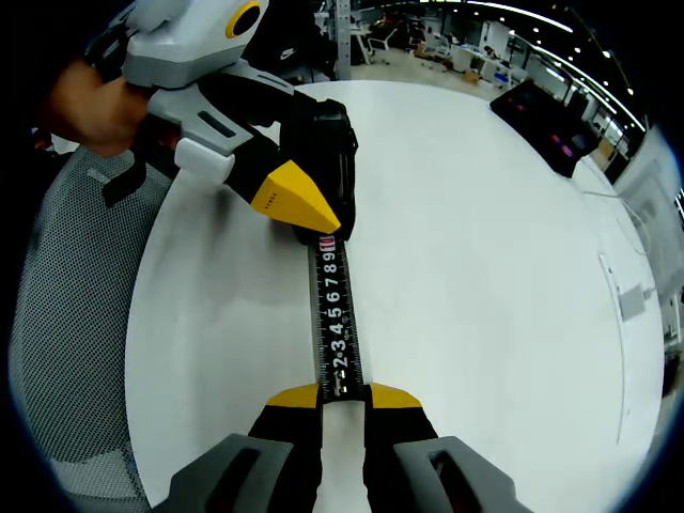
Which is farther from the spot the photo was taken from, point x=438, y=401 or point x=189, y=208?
point x=189, y=208
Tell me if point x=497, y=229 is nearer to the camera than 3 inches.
no
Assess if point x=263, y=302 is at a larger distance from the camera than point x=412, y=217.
no
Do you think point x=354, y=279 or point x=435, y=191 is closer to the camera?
point x=354, y=279
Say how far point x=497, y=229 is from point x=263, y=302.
8.2 inches
